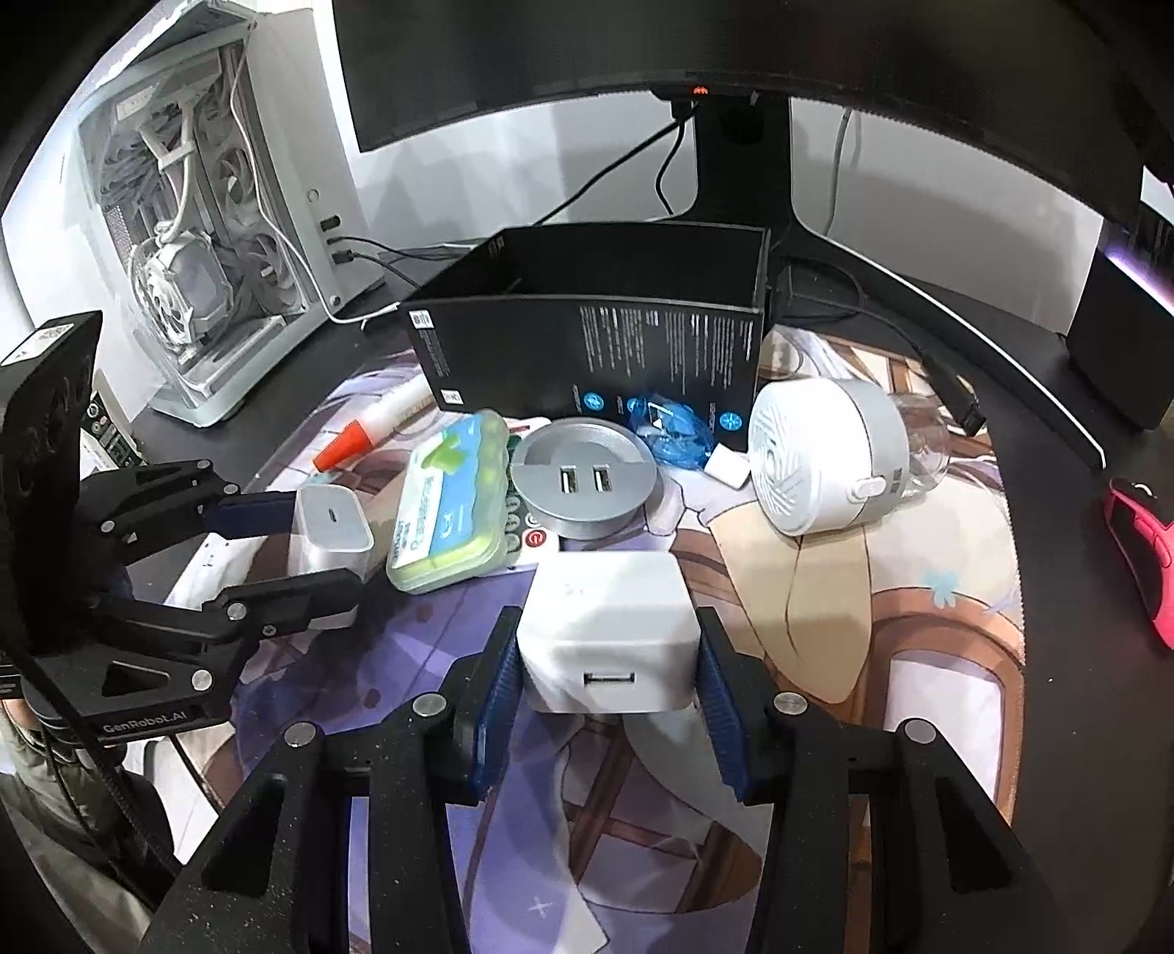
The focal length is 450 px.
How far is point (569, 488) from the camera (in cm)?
17.1
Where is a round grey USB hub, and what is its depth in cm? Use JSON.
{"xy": [582, 481], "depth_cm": 17.2}
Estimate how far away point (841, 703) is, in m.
0.13
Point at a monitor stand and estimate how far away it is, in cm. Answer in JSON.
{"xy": [742, 161], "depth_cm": 30.8}
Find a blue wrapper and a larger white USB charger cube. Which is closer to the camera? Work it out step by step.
Blue wrapper: pixel (668, 430), depth ≈ 19.0 cm
Larger white USB charger cube: pixel (608, 635), depth ≈ 10.6 cm
Comparison: 10.6 < 19.0
Closer: larger white USB charger cube
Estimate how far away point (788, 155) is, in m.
0.29
